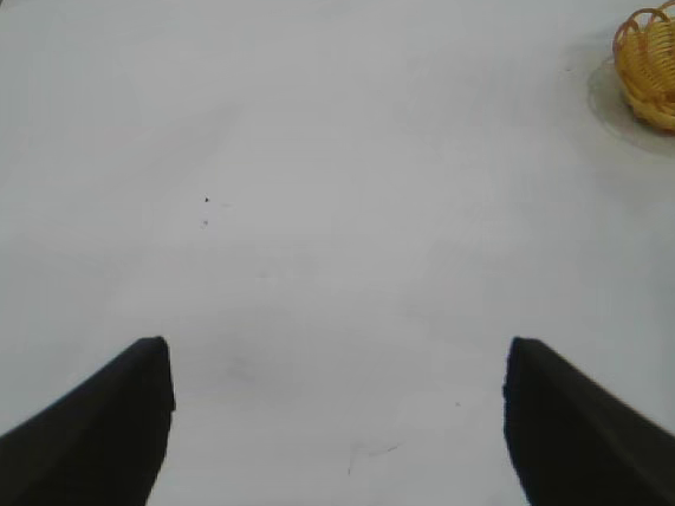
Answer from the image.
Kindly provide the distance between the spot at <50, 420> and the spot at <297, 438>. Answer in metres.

0.269 m

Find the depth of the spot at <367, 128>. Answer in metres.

0.477 m

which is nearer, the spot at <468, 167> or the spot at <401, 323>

the spot at <401, 323>

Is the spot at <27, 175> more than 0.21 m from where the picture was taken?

yes

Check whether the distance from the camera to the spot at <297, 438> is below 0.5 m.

yes

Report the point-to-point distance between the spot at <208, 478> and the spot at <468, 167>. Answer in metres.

0.273 m

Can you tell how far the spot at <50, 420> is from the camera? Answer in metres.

0.089 m

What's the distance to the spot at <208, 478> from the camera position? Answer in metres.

0.336 m

